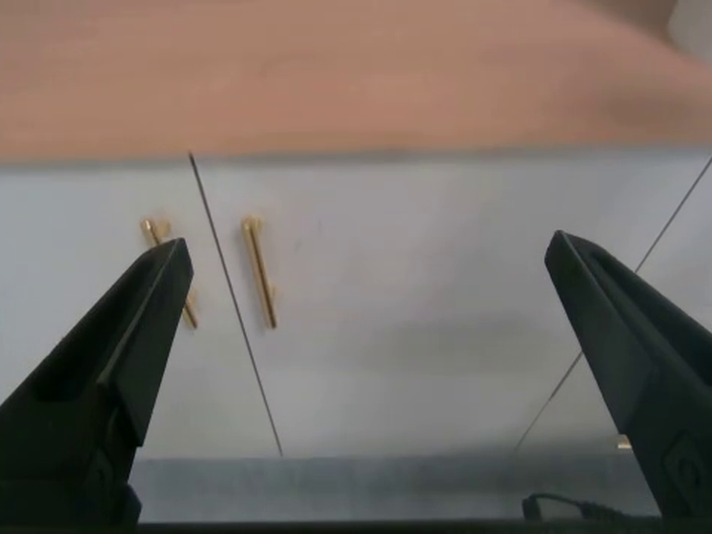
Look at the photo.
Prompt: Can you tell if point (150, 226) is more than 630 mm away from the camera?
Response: No.

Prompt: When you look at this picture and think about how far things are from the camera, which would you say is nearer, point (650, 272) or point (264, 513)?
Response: Point (650, 272), it seems.

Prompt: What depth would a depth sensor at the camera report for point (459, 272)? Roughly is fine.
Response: That's 471 mm.

